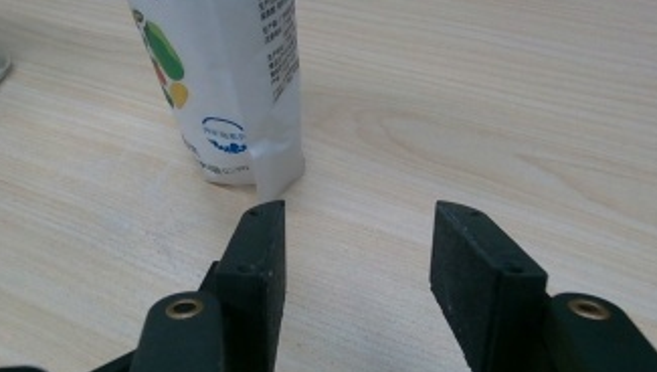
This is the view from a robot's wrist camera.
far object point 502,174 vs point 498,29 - point 498,29
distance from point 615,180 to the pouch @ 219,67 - 18 centimetres
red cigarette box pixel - not in the image
